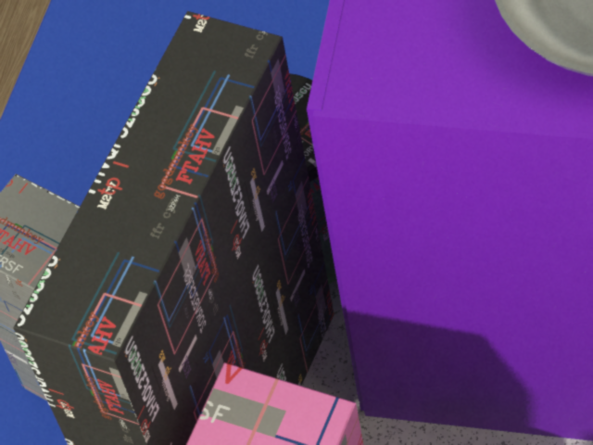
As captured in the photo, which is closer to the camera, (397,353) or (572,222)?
(572,222)

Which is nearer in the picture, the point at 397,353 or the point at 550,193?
the point at 550,193

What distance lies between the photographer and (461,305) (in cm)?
107.0

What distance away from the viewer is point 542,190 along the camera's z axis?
3.148 ft

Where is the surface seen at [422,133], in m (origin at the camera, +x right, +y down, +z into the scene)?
(0.060, -0.043, 0.936)

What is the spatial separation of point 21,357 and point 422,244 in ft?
0.977

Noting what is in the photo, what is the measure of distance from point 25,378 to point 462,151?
1.309ft

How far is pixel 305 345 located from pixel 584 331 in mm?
203

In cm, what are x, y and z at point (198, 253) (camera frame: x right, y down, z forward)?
(-4.9, 1.6, 97.9)

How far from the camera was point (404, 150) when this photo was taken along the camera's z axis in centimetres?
95.1

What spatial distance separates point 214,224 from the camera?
0.988m

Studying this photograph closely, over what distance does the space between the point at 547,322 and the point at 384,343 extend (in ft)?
0.339

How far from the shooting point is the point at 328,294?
122.1 cm

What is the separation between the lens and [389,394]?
117.7cm

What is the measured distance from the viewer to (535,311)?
41.80 inches

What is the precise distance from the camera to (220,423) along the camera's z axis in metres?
0.992

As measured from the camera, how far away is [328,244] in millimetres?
1218

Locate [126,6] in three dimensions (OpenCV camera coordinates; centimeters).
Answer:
(-12.2, -15.4, 140.4)

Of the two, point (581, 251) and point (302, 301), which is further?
point (302, 301)

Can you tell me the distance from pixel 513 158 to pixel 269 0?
48.6 cm

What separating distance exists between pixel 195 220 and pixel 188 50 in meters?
0.099
